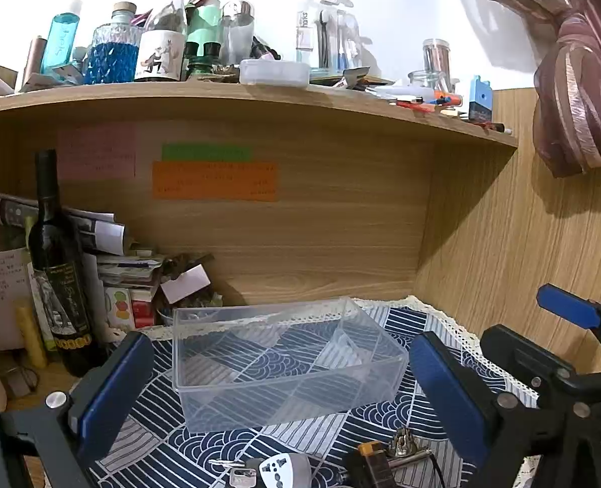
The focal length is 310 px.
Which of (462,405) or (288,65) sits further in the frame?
(288,65)

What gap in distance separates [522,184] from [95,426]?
0.514 m

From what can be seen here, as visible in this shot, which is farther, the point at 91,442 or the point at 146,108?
the point at 146,108

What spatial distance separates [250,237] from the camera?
0.519 metres

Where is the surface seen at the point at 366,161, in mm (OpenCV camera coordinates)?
(120, -148, 536)

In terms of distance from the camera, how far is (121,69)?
24.1cm

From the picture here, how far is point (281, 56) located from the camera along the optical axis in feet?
1.429

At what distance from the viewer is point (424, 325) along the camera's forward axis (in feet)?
1.675

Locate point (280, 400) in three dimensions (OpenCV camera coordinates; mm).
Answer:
(-18, 157, 281)

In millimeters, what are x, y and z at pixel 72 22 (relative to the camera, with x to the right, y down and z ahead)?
(-298, -302, 245)

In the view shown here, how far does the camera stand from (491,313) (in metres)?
0.429

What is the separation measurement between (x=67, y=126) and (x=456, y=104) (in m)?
0.588

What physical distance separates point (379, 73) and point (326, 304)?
1.431 ft

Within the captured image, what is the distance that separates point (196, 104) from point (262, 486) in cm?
37.8

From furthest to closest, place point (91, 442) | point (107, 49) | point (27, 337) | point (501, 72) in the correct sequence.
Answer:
point (501, 72) → point (27, 337) → point (107, 49) → point (91, 442)

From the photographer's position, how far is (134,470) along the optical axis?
0.197 metres

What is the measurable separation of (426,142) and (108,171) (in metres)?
0.577

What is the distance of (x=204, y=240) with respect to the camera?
19.58 inches

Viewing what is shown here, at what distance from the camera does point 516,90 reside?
0.347 meters

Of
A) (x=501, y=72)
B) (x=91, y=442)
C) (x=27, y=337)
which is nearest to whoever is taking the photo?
(x=91, y=442)

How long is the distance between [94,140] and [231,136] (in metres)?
0.228

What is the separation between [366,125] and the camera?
1.348 ft

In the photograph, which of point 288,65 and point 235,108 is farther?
point 235,108
